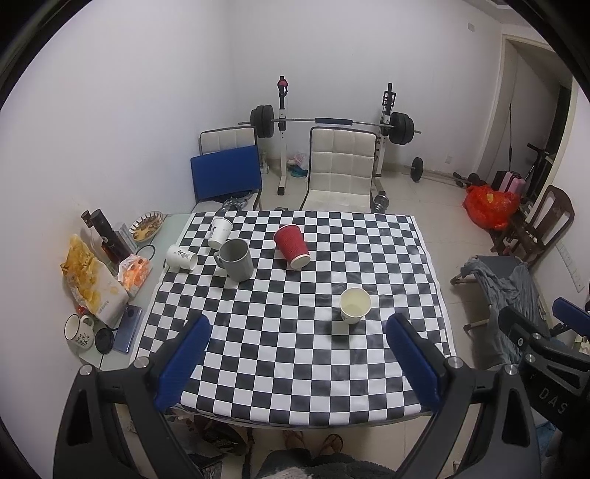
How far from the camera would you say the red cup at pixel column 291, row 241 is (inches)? It's 26 inches away.
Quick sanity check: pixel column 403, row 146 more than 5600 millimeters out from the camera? No
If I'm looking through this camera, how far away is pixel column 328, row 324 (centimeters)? The depth is 56 centimeters.
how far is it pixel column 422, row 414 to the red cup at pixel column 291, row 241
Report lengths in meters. Straight line: 0.61 meters.
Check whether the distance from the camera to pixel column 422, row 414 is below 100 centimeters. Yes
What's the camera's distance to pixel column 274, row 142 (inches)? Depth: 92 inches.
